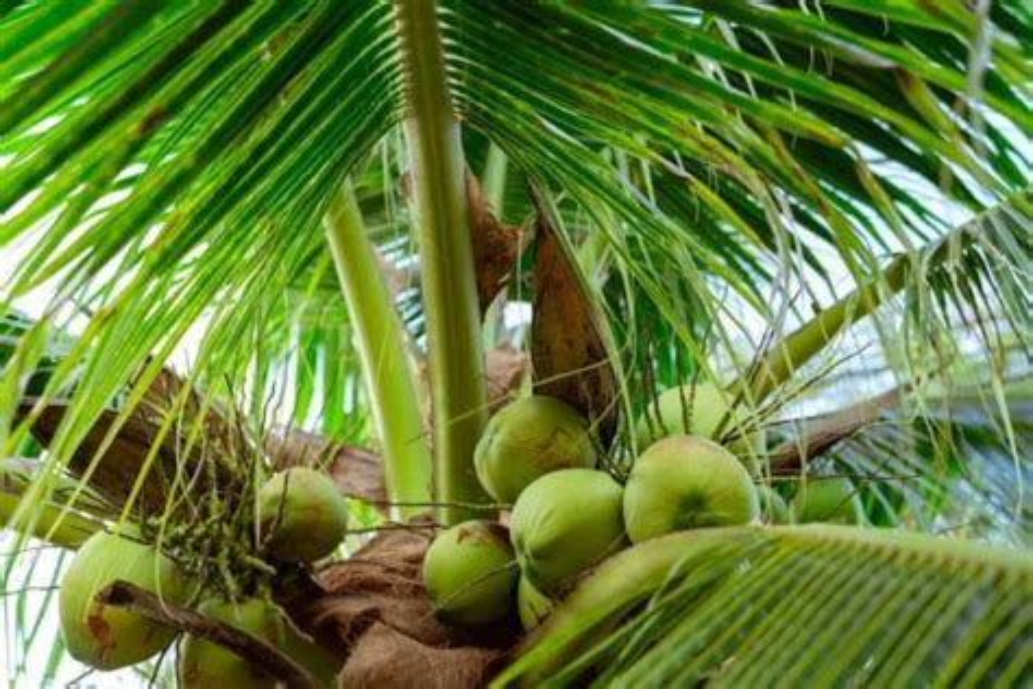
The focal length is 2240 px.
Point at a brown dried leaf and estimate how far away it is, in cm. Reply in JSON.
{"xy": [569, 332], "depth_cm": 349.5}
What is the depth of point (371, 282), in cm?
436.2
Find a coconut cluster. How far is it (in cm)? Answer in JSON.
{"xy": [598, 502], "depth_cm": 333.9}
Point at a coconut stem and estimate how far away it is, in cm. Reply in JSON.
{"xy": [380, 356], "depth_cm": 429.6}
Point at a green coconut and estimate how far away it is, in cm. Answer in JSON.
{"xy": [110, 622], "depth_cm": 344.1}
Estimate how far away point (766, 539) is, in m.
3.131
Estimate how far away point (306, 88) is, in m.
3.219
